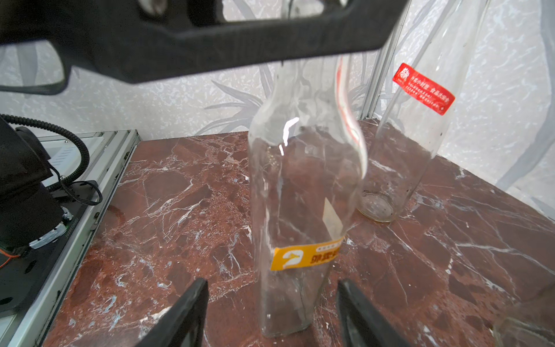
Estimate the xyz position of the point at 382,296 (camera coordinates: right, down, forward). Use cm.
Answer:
(12.8, 13.0, 22.4)

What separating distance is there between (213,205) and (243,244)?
0.089m

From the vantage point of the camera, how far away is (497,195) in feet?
1.205

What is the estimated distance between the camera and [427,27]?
48.9 cm

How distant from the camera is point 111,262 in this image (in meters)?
0.242

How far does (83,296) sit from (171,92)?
435 mm

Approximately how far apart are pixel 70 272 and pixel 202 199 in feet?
0.569

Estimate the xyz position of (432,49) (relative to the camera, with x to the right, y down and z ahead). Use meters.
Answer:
(0.168, -0.122, 0.203)

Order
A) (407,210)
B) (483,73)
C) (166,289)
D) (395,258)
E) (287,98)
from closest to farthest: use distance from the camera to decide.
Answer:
(287,98) → (166,289) → (395,258) → (407,210) → (483,73)

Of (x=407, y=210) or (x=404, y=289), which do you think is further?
(x=407, y=210)

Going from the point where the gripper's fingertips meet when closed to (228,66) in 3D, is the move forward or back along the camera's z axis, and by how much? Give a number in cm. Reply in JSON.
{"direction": "back", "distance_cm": 3.9}

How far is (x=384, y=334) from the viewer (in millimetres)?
62

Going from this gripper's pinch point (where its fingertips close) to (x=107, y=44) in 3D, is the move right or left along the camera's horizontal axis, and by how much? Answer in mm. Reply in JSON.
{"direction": "left", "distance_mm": 39}

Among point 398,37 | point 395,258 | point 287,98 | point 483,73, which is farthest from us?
point 398,37

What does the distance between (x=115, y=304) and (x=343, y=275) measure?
258 mm

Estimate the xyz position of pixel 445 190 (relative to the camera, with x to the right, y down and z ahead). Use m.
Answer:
(0.334, 0.028, 0.374)

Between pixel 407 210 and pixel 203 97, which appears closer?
pixel 407 210

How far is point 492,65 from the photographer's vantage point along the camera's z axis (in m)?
0.393

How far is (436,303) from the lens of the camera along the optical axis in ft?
0.721

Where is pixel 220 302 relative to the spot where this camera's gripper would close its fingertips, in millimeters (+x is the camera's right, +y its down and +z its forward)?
(-56, 79, 117)

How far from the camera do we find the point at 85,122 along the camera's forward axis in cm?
48.4

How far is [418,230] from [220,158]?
38.0 centimetres

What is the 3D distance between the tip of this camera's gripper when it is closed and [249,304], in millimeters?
144

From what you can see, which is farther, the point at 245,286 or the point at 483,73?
the point at 483,73

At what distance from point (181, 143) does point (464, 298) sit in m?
0.547

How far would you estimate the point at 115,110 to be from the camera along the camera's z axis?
1.605 ft

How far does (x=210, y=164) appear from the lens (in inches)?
16.18
